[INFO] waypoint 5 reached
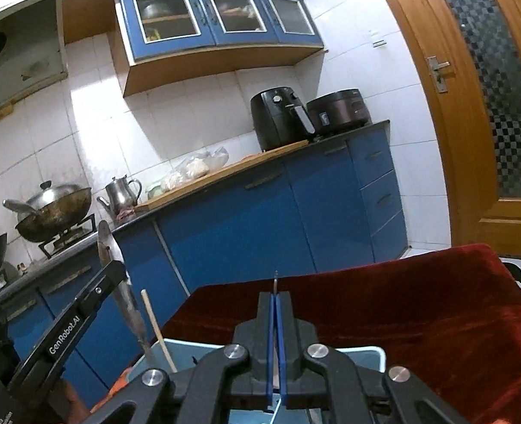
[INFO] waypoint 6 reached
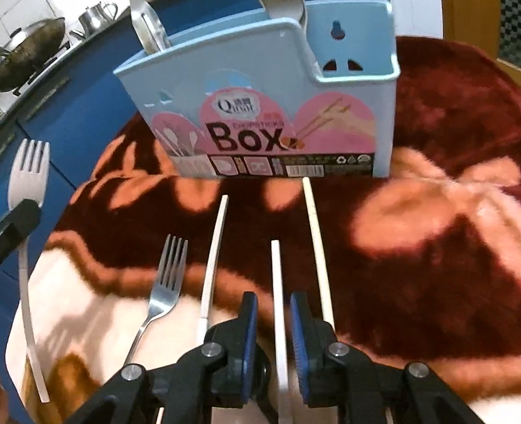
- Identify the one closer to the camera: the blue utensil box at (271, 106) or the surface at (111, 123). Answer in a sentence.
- The nearer one is the blue utensil box at (271, 106).
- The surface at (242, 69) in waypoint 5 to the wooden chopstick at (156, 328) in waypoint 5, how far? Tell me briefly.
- Around 147.7 centimeters.
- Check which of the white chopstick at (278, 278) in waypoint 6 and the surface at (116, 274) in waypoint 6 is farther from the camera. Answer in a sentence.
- It would be the surface at (116, 274) in waypoint 6.
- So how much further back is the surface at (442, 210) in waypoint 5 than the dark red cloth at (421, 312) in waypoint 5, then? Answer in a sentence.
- Depth difference is 92.8 centimeters.
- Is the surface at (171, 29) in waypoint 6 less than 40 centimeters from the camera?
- no
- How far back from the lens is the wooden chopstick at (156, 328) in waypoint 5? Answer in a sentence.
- I'd say 20.0 centimeters.
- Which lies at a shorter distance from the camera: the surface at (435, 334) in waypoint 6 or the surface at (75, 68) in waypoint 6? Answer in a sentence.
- It looks like the surface at (435, 334) in waypoint 6 is nearer.
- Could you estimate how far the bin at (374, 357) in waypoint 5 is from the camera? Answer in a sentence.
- It's roughly 12.9 centimeters from the lens.
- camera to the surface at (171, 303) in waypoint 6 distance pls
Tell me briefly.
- Close to 15.2 centimeters.
